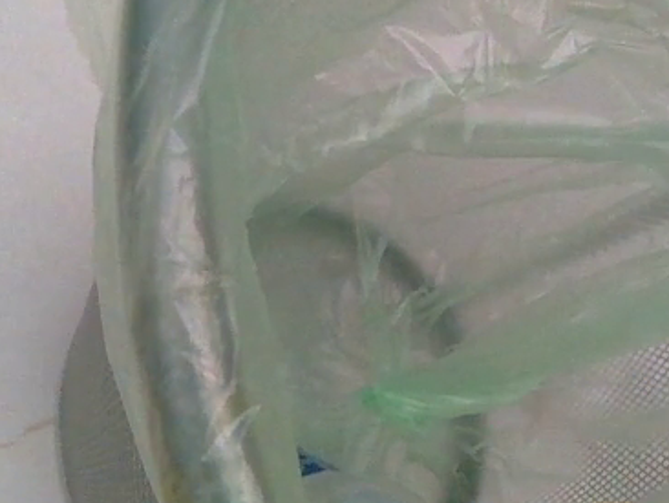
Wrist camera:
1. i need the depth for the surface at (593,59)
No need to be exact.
21 centimetres.
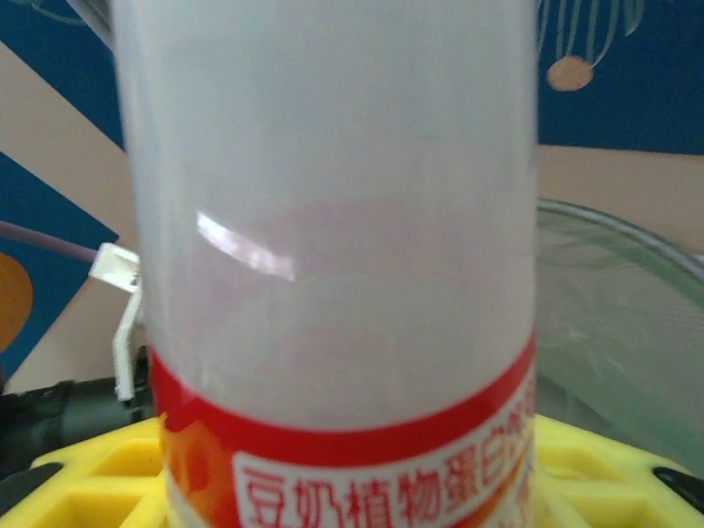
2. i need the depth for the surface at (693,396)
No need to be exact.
22 centimetres.
